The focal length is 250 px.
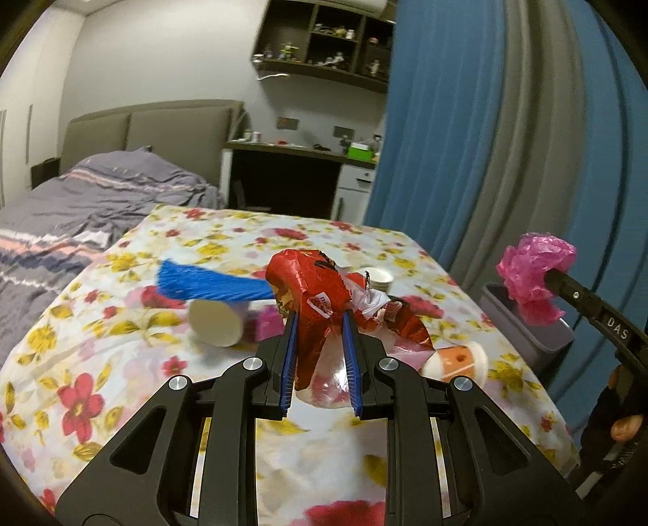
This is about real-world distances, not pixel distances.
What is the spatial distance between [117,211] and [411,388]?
115.1 cm

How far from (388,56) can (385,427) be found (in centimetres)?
206.6

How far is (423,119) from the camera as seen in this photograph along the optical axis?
91.0cm

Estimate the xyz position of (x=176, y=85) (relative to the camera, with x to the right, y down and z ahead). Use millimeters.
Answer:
(-1133, -1350, 1327)

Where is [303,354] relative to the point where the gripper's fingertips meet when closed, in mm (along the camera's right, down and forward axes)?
(-8, 8, -27)

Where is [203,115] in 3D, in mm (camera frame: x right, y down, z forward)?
(-814, -982, 1357)

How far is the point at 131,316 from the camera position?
243 millimetres

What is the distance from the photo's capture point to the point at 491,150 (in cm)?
54.5

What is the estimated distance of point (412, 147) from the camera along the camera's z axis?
3.298ft

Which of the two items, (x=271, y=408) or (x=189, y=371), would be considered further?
(x=189, y=371)

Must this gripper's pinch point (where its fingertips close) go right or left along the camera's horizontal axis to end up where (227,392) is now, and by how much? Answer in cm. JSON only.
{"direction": "left", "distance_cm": 2.7}

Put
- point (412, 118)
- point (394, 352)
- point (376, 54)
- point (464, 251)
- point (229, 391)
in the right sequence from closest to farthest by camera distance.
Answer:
point (229, 391) < point (394, 352) < point (464, 251) < point (412, 118) < point (376, 54)

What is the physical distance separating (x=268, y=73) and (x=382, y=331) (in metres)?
1.964

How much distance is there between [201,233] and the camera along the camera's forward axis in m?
0.505

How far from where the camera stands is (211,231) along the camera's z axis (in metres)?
0.521

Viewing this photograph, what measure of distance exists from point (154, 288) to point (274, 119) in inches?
68.78

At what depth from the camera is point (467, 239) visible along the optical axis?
2.136ft

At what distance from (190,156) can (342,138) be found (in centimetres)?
116.7

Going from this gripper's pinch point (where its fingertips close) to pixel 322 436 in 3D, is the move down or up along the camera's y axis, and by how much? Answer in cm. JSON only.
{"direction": "down", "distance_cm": 13.0}

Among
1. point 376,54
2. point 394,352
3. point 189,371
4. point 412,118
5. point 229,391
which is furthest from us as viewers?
point 376,54

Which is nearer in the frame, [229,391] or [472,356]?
[229,391]

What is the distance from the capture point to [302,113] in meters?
1.673

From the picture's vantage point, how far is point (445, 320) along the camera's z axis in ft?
1.248

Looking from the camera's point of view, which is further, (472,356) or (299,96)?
(299,96)

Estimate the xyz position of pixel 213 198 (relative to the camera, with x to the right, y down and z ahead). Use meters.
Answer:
(-0.606, -0.336, 1.275)

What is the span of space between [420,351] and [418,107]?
3.865ft

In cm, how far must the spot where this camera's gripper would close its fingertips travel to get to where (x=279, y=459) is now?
14.2
